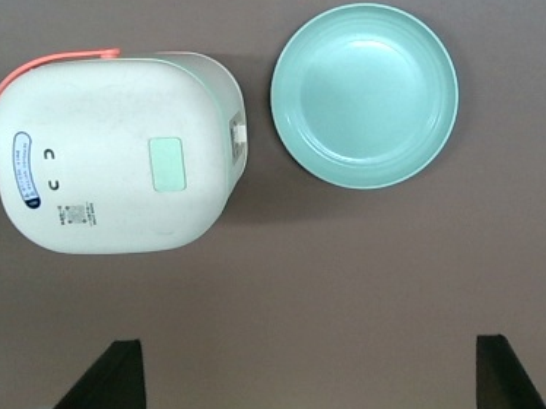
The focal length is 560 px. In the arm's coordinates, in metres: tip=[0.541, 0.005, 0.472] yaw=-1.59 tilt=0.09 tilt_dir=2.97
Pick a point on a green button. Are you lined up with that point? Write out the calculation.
Green button: at (167, 165)
Where the gripper would land: (349, 93)
Gap right in the image ~ -0.141 m
Gap up in the image ~ -0.031 m
Image right, in the arm's axes = (cos(yaw), sin(yaw)) = (cos(-1.59), sin(-1.59)) = (-0.019, -1.000)
Image up, in the arm's axes = (-sin(yaw), cos(yaw)) = (1.000, -0.019)
Move = gap right * image right + gap up * image up = -0.141 * (-0.019, -1.000) + (-0.031) * (1.000, -0.019) = (-0.028, 0.142) m
Goal = tip + move = (0.541, 0.005) + (-0.028, 0.142) = (0.513, 0.147) m
Length of the move = sqrt((-0.028)**2 + 0.142**2) = 0.145 m
Lined up (within 0.02 m)? 0.145 >= 0.02, so no
